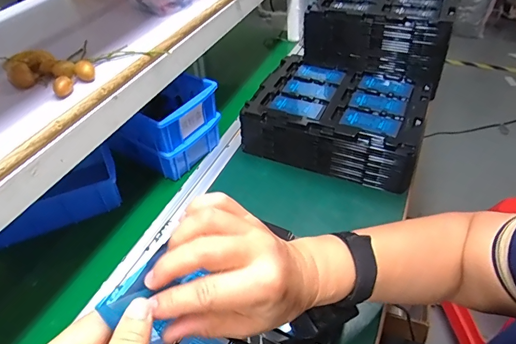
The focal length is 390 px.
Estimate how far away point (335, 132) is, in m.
0.64
